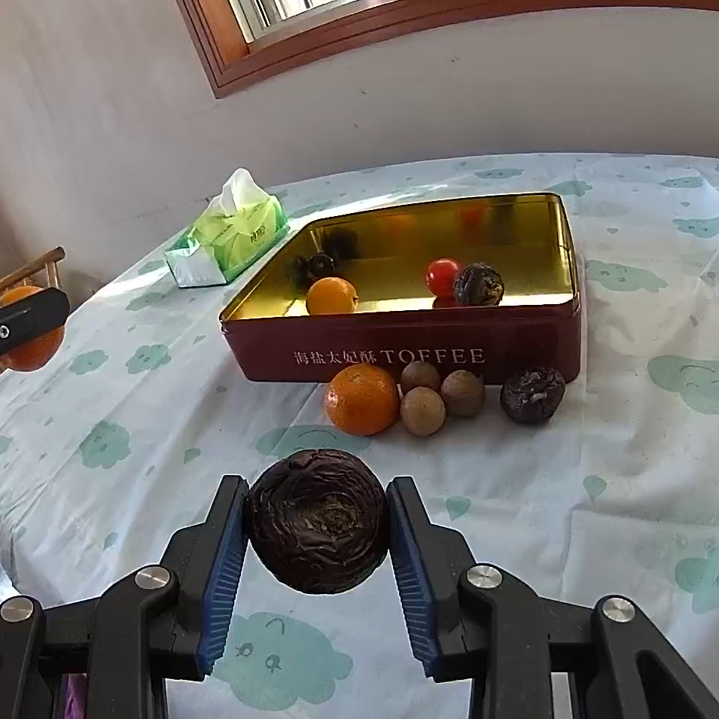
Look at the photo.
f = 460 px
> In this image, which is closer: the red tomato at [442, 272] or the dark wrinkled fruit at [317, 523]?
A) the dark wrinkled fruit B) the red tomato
A) the dark wrinkled fruit
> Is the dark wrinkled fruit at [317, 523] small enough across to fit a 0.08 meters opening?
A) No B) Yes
B) Yes
